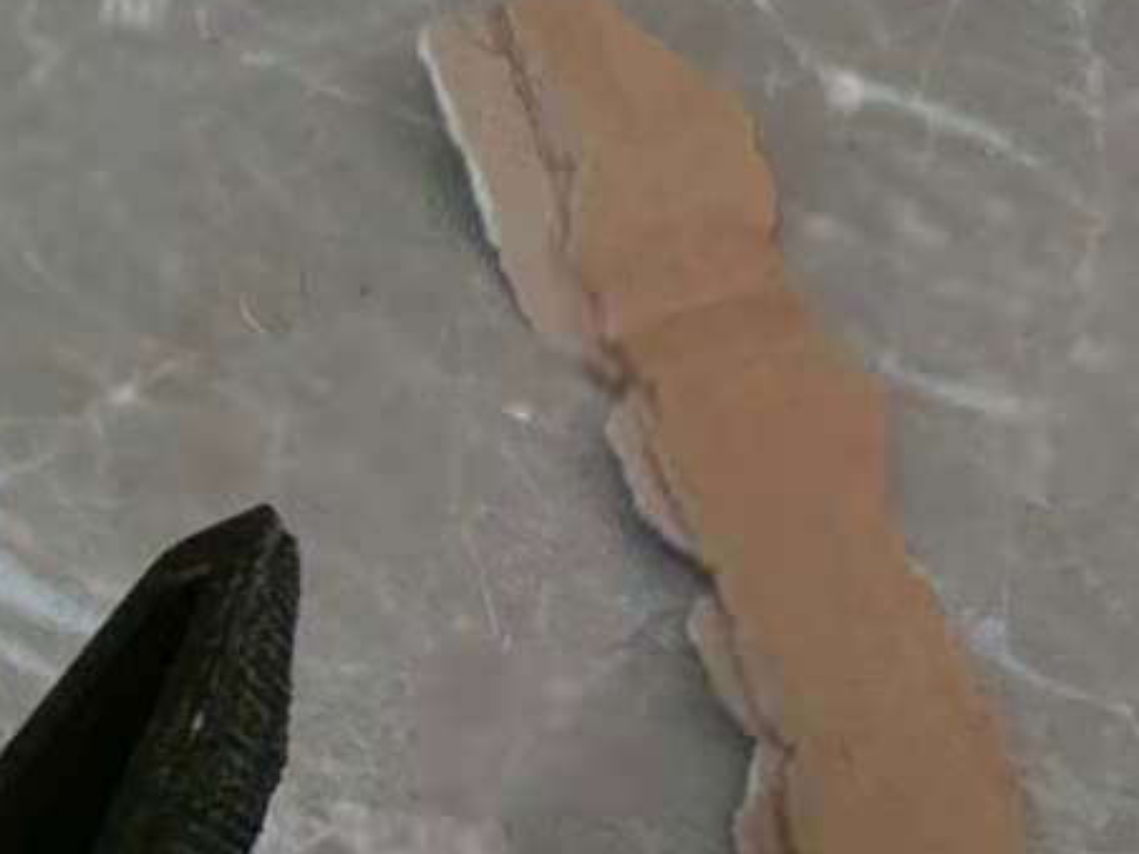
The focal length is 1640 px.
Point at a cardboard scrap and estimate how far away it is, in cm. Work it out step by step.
Position in the image: (726, 467)
Endpoints: (634, 501), (882, 410)
Span in the image = sqrt((882 - 634)^2 + (501 - 410)^2) = 264 px
Actual span ≈ 3.1 cm
Depth = focal length * actual span / span in the image = 1640 * 3.1 / 264 = 19.3 cm
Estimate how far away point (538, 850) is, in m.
0.159
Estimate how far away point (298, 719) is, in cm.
16.3
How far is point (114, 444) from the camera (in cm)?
17.7
